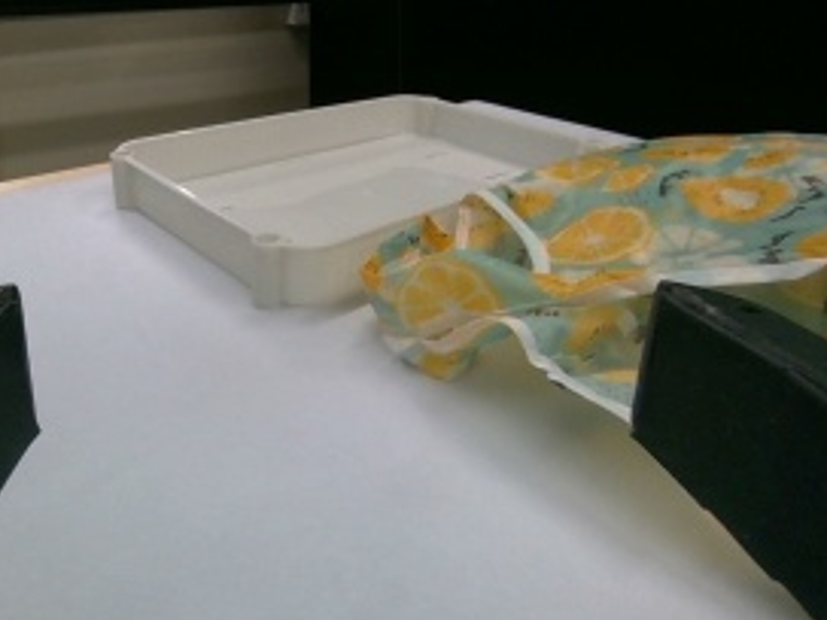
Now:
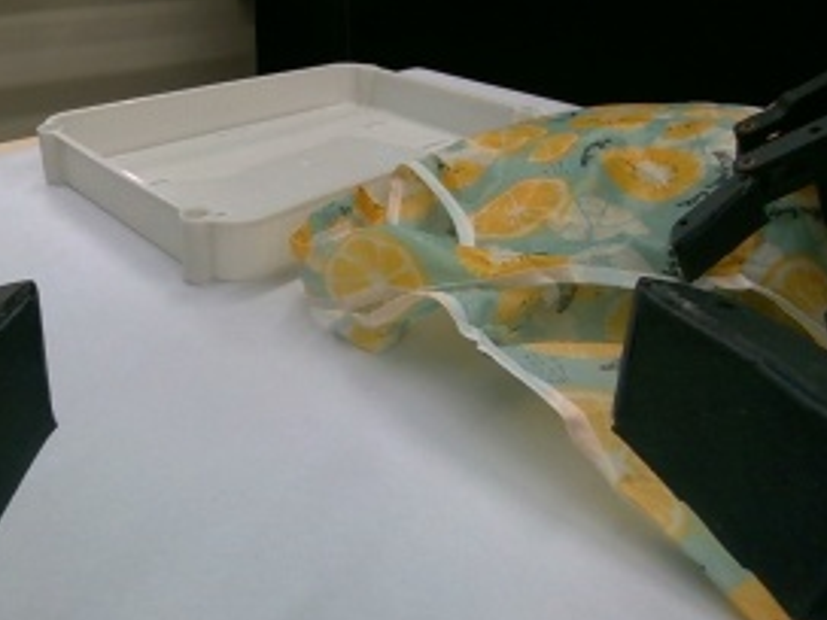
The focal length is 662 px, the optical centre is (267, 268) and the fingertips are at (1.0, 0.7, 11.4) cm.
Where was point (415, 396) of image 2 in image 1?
[487, 426]
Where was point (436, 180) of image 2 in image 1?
[507, 208]
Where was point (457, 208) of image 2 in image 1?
[530, 234]
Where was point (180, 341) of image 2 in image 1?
[251, 364]
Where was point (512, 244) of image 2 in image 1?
[589, 269]
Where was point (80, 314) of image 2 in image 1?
[150, 335]
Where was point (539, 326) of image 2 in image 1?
[615, 356]
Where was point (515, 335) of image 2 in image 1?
[588, 364]
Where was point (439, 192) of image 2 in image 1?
[511, 220]
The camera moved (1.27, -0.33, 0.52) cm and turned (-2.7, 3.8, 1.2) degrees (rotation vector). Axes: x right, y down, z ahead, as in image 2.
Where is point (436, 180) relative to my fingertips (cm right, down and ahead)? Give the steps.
Match in image 1: (507, 208)
Lens distortion: small
With the camera's turn undone = (507, 208) rotated by (2.7, -3.8, -1.2) degrees = (458, 174)
Parallax in x = 458 - 436 = 22 px
Pixels from centre = 458 - 267 = 191 px
Depth = (focal length · move right - pixels from centre · move ahead) / parallax = (662 · 1.27 - 191 · 0.52) / 22 = (840.74 - 99.32) / 22 = 741.42 / 22 = 33.7 cm
Right of the camera = (x - centre x) · depth / focal length = (436 - 267) · 33.7 / 662 = 8.6 cm
Down from the camera = (y - centre y) · depth / focal length = (180 - 268) · 33.7 / 662 = -4.5 cm
From the fingertips = (right, down, depth) - fingertips = (8.6, -4.5, 33.7) - (1.0, 0.7, 11.4) = (7.6, -5.2, 22.3) cm
Between the fingers? no
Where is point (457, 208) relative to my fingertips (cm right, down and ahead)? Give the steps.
Match in image 1: (530, 234)
Lens distortion: small
With the camera's turn undone = (530, 234) rotated by (2.7, -3.8, -1.2) degrees = (480, 199)
Parallax in x = 480 - 457 = 23 px
Pixels from centre = 480 - 267 = 213 px
Depth = (focal length · move right - pixels from centre · move ahead) / parallax = (662 · 1.27 - 213 · 0.52) / 23 = (840.74 - 110.76) / 23 = 729.98 / 23 = 31.7 cm
Right of the camera = (x - centre x) · depth / focal length = (457 - 267) · 31.7 / 662 = 9.1 cm
Down from the camera = (y - centre y) · depth / focal length = (208 - 268) · 31.7 / 662 = -2.9 cm
From the fingertips = (right, down, depth) - fingertips = (9.1, -2.9, 31.7) - (1.0, 0.7, 11.4) = (8.1, -3.6, 20.3) cm
Between the fingers? no
